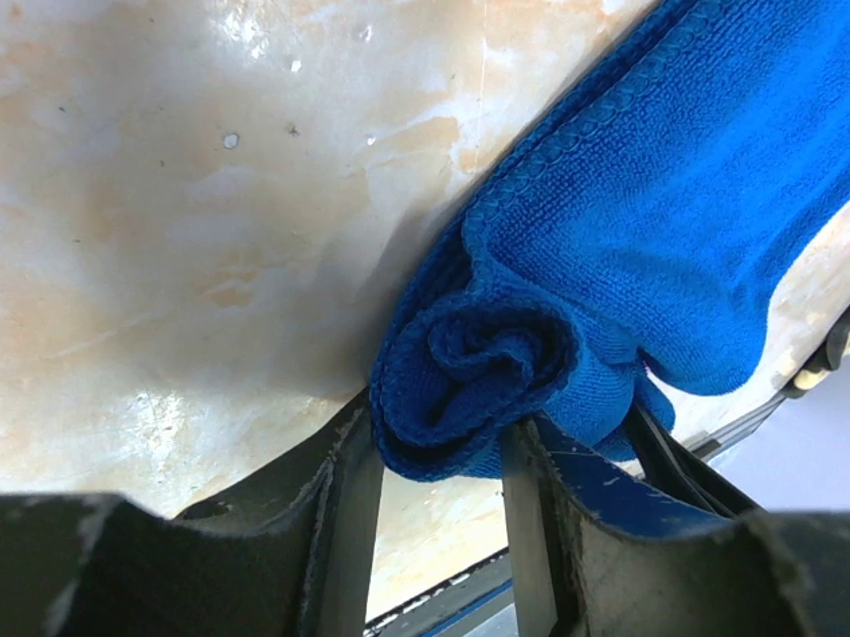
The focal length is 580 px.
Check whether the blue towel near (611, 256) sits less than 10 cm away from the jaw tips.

yes

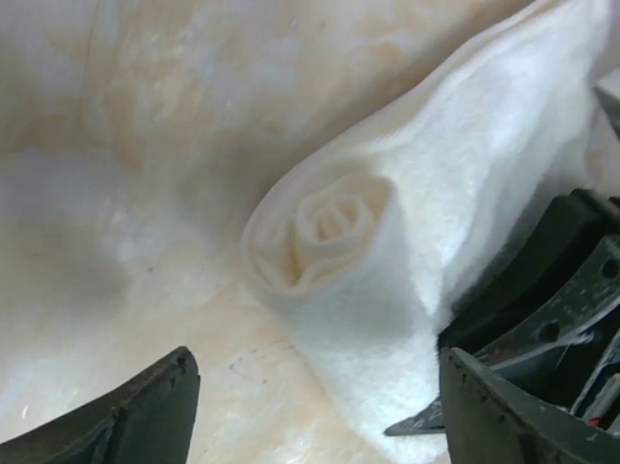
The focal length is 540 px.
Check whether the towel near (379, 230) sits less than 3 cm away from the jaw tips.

no

